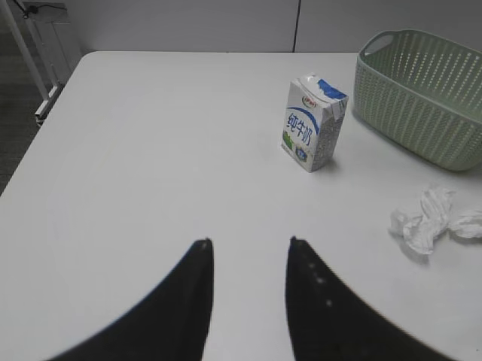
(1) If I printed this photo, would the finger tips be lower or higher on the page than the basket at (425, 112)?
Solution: lower
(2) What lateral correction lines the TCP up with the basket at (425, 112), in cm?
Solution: 21.9cm right
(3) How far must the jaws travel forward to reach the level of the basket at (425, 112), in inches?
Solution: approx. 13.9in
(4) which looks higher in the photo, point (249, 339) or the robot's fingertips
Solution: the robot's fingertips
